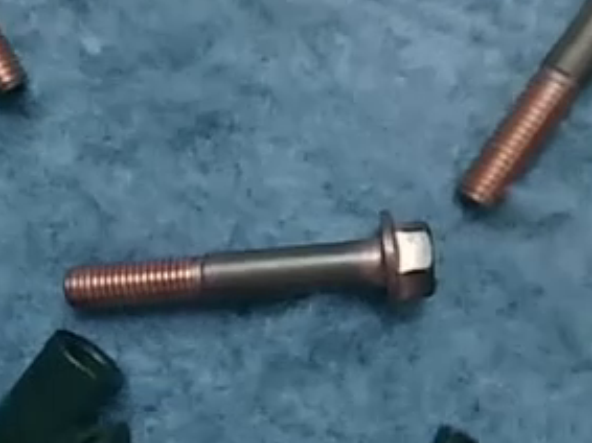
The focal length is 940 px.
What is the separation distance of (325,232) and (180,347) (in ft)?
0.127

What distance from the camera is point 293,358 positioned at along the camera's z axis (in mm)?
196

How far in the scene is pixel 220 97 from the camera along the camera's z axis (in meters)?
0.197

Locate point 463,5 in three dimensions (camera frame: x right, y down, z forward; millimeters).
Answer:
(33, -43, 196)

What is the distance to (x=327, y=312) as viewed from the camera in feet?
0.643

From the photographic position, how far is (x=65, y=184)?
0.647 feet

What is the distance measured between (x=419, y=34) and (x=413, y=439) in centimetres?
8.3

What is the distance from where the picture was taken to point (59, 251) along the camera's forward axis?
197mm

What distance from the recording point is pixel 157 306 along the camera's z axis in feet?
0.646

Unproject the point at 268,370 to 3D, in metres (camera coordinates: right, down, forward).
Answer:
(-0.006, 0.031, 0.196)

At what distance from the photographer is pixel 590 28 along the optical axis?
0.186 metres

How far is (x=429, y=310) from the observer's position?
196mm

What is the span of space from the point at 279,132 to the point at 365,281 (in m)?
0.036

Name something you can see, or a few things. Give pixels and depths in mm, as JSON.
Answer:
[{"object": "sleeve", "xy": [42, 406], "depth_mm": 183}]

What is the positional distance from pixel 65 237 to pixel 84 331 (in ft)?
0.067
